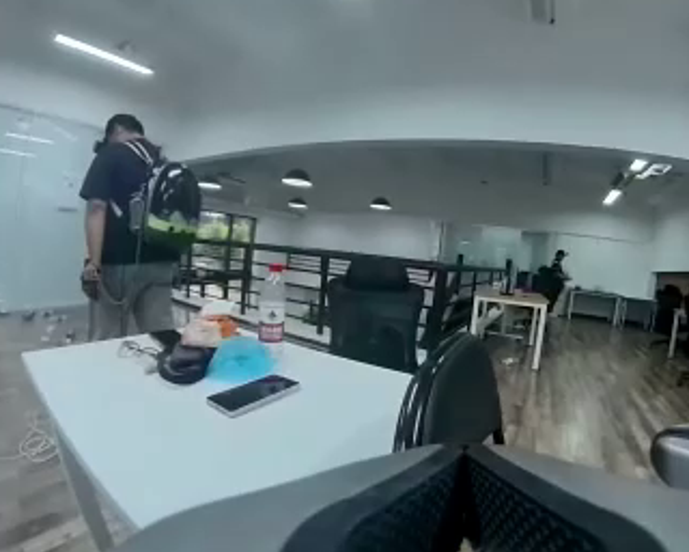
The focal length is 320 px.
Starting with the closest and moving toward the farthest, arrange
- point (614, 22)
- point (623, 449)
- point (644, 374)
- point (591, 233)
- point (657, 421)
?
point (623, 449)
point (657, 421)
point (614, 22)
point (644, 374)
point (591, 233)

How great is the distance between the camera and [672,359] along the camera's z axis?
3.021 metres

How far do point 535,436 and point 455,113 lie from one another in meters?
2.852

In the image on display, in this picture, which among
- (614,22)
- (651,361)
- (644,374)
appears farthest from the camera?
(651,361)

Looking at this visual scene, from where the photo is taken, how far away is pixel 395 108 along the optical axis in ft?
10.405

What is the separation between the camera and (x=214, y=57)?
15.436 ft

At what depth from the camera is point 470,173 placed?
227.42 inches

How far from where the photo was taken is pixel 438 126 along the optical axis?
9.534ft

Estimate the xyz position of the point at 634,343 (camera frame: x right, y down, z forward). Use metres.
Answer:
(4.760, 1.177, 3.960)

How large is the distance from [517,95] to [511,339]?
3327mm

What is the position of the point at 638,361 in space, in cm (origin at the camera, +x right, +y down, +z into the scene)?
(378.6, 116.6, 305.0)

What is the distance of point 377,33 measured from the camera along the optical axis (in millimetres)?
3215

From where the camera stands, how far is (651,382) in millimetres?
2298

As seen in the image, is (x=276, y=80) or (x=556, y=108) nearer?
(x=556, y=108)

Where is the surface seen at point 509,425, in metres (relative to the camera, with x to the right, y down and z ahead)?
(1.039, 1.020, 1.848)

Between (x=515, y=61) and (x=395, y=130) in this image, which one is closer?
(x=515, y=61)

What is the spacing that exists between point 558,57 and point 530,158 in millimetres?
3301

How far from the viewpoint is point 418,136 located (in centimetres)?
302.5

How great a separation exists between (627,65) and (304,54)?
362.7cm

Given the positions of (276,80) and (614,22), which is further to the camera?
(276,80)

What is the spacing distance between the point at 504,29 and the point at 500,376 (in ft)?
11.214

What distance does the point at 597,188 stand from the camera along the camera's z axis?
464.8 centimetres

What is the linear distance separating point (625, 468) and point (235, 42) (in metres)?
6.214
